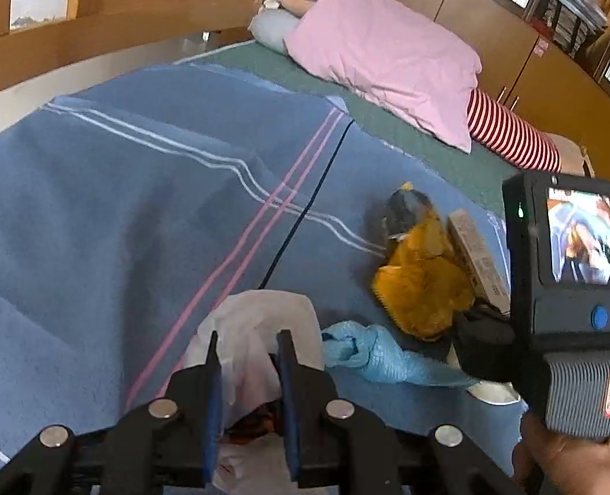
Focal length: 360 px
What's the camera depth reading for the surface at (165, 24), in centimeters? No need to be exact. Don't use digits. fifty centimetres
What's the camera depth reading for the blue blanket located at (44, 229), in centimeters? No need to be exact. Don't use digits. twenty-one centimetres
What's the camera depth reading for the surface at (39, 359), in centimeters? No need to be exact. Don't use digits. fifteen centimetres
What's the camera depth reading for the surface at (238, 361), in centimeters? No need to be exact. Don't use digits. eleven centimetres
